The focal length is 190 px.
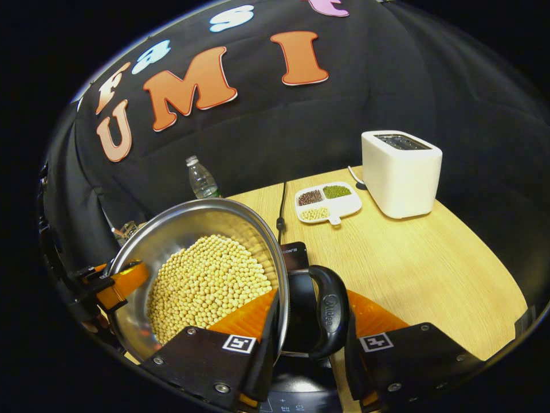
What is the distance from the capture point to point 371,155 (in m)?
0.336

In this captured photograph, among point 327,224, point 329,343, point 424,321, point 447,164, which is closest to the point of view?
point 329,343

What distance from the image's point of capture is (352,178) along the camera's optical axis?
19.71 inches

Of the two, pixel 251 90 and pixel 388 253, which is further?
pixel 251 90

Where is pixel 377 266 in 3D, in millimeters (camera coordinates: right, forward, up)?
(156, 237, -107)

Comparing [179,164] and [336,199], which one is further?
[179,164]

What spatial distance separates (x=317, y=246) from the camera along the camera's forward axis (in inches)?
12.72

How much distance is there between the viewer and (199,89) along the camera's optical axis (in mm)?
452

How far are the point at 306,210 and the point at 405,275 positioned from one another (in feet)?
0.879

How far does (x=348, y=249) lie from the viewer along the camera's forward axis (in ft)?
0.954

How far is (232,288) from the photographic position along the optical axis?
173 mm

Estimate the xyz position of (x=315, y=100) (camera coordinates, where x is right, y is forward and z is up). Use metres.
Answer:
(0.116, 0.500, 0.400)

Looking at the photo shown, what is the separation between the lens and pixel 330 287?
0.345ft

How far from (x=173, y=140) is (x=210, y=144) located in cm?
16.1

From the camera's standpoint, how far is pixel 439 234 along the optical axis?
22.7 centimetres

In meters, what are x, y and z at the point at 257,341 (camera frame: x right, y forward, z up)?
(-0.012, 0.065, -0.073)

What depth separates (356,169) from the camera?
1.777 ft

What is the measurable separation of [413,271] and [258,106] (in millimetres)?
642

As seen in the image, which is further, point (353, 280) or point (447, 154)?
point (447, 154)

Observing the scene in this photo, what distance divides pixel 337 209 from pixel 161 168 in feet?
2.319

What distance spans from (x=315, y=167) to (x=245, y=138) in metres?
0.285

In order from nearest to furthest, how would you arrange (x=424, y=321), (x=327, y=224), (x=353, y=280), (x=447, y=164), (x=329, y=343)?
(x=329, y=343) < (x=424, y=321) < (x=353, y=280) < (x=327, y=224) < (x=447, y=164)

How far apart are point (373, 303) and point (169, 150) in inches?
30.53
